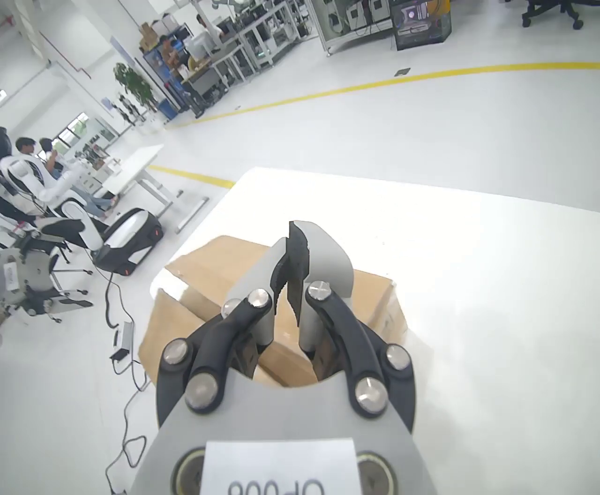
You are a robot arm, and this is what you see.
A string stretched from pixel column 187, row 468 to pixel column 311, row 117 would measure 251 cm.
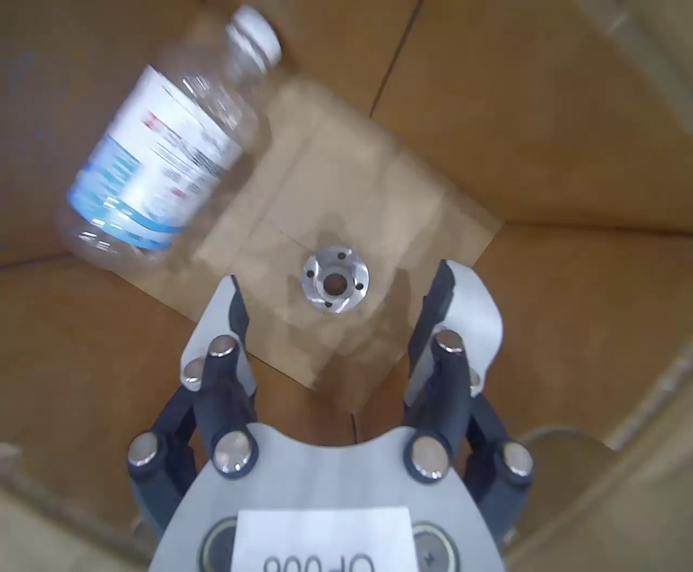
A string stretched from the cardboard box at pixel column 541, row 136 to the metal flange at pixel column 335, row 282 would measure 16 cm.
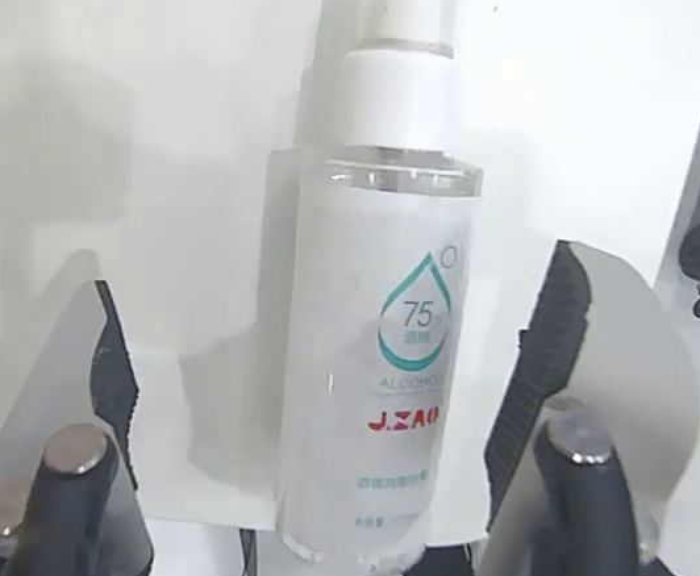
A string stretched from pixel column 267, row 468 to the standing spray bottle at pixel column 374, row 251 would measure 9 cm.
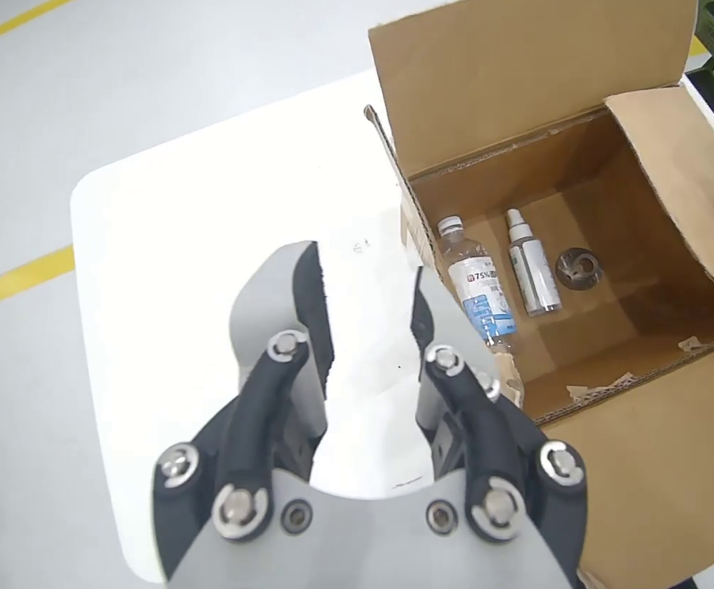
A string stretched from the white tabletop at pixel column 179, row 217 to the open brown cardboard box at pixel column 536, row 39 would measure 49 cm.
